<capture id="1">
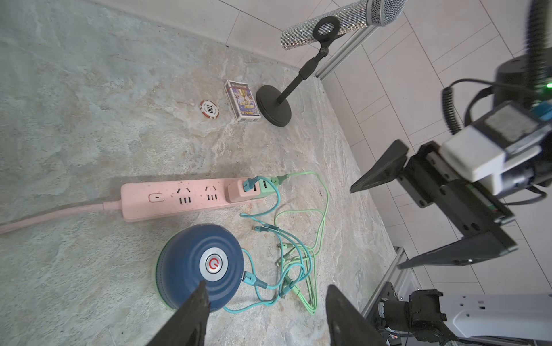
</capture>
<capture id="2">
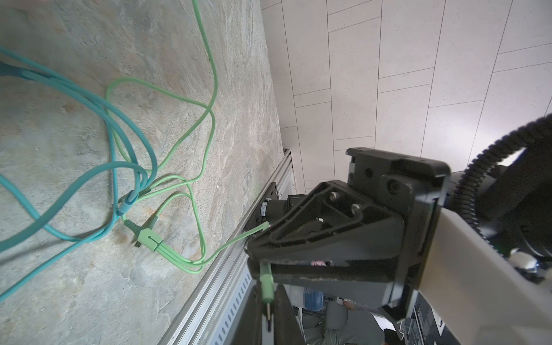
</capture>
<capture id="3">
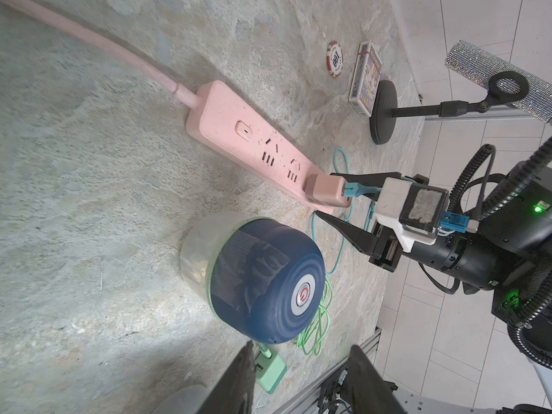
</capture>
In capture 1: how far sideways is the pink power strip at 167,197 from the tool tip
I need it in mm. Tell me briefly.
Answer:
137 mm to the left.
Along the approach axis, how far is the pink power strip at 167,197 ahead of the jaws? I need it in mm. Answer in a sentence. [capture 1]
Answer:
I'd say 163 mm.
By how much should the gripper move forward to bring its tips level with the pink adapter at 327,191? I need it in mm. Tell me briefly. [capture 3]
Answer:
188 mm in the pointing direction.
